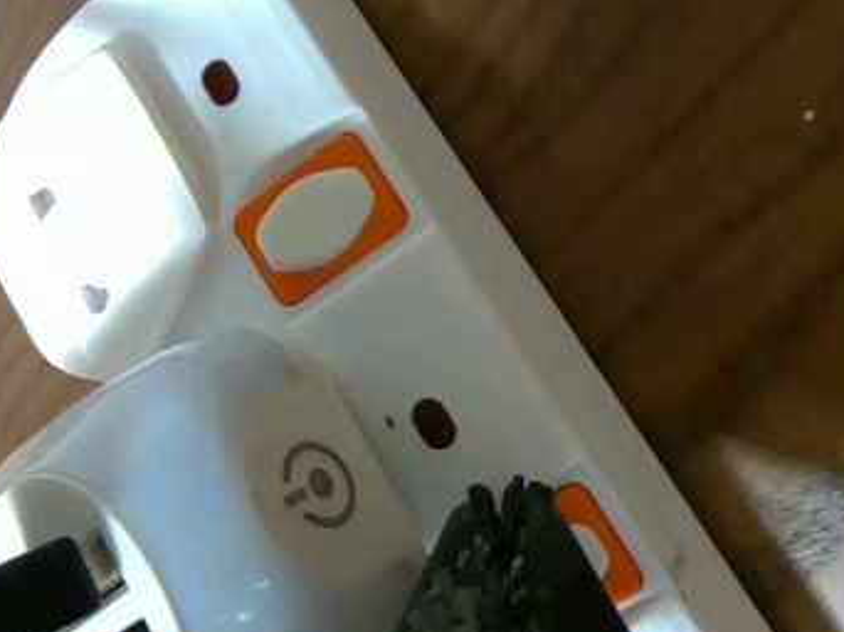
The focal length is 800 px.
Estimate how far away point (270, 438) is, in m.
0.08
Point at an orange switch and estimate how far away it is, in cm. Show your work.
Location: (625, 566)
Edges: (569, 485), (633, 597)
Size in the image = √((633 − 569)² + (597 − 485)²) = 129 px
Physical size ≈ 1.6 cm
Distance = focal length × physical size ÷ size in the image = 800 × 1.6 ÷ 129 = 9.9 cm
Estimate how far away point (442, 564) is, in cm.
8.2
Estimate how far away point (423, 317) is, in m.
0.10
